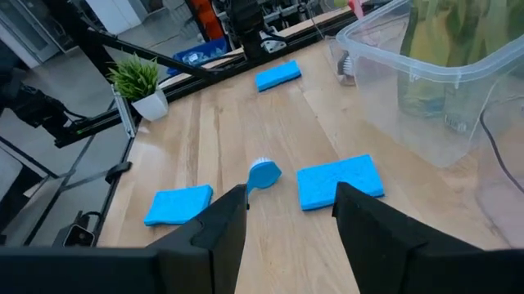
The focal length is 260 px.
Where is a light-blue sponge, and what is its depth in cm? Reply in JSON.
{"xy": [354, 171], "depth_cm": 34.7}
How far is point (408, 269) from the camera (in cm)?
6.0
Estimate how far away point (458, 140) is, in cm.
28.7
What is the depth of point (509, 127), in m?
0.329
